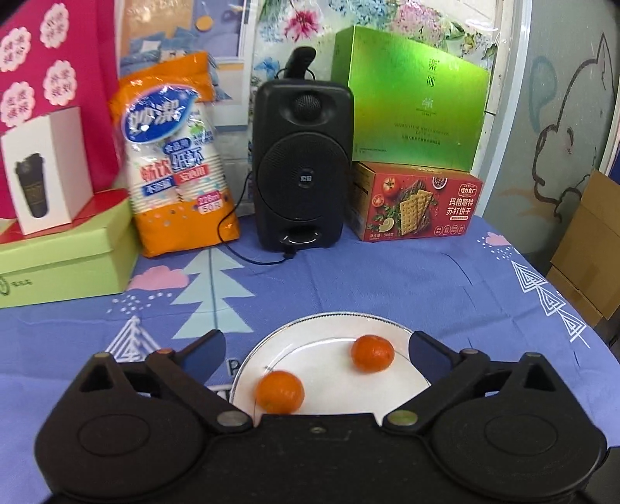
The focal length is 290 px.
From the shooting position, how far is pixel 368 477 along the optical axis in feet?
0.14

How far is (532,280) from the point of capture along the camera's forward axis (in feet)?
1.32

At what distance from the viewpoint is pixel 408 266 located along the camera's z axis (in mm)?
394

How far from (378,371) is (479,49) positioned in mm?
596

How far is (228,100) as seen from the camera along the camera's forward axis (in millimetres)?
353

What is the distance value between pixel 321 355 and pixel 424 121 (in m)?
0.37

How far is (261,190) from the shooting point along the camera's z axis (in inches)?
13.18

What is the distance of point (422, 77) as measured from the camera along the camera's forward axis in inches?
13.57

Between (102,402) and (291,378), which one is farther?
(291,378)

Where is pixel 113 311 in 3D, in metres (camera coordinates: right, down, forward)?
(-0.241, 0.053, 0.275)

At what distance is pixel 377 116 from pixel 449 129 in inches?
5.49

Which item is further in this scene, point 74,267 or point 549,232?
point 549,232

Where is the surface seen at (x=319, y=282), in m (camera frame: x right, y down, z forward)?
(0.002, 0.021, 0.356)

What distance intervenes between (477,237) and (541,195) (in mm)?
490

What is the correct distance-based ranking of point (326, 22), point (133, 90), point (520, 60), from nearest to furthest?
point (133, 90) < point (326, 22) < point (520, 60)

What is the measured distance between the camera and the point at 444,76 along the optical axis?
13.75 inches

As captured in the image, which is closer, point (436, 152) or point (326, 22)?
point (326, 22)

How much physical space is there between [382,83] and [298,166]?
18.1 cm

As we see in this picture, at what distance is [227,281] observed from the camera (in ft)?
1.12

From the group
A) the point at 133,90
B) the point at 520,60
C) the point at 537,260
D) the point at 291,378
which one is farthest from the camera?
the point at 537,260

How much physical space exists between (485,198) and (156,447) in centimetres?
73.0

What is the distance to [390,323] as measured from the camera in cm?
28.4

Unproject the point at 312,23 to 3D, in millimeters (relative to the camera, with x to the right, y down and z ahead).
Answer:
(-7, -352, 308)
